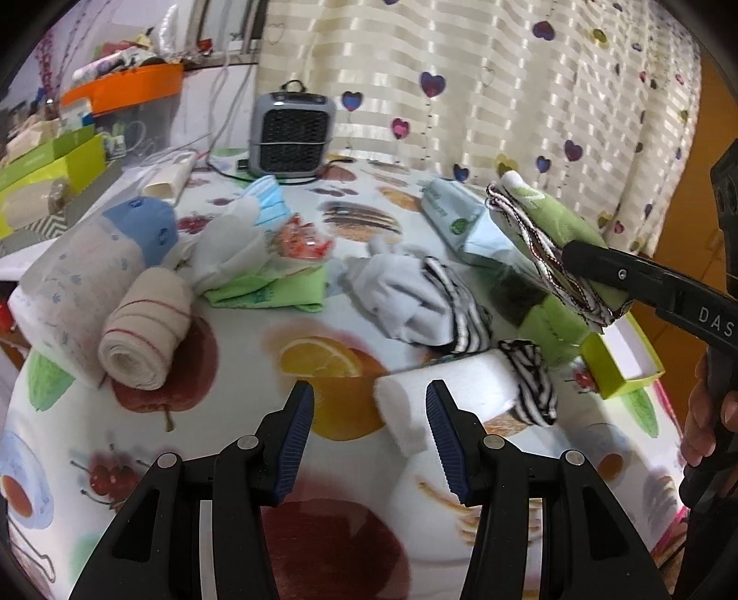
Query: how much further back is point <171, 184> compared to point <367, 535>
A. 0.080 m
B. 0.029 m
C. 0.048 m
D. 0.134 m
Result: D
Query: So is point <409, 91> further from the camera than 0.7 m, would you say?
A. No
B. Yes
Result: A
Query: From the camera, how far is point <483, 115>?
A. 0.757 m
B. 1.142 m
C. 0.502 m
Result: C
